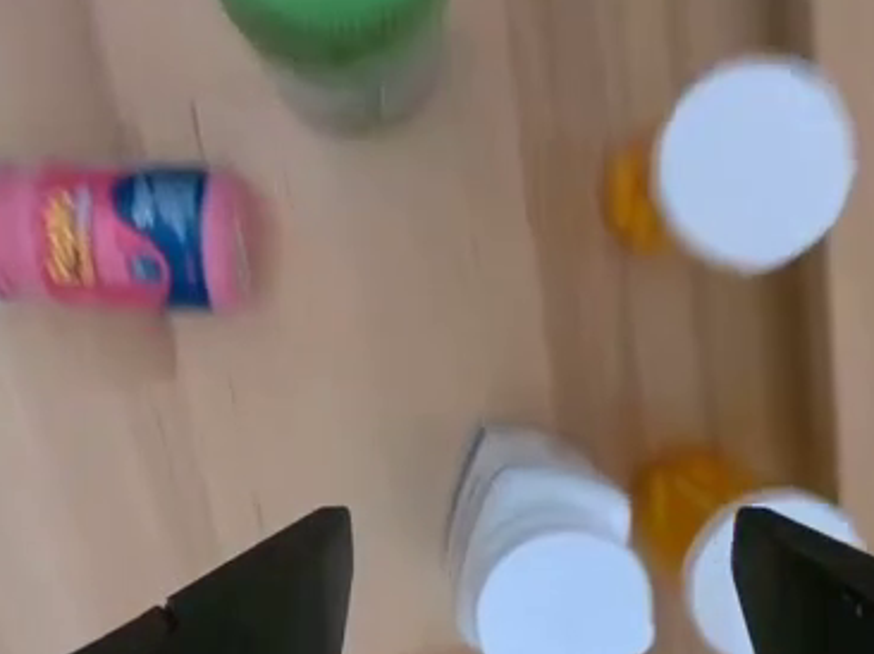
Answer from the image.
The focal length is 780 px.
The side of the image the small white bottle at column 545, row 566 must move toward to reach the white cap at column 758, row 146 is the right.
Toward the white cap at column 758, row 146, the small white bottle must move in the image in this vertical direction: up.
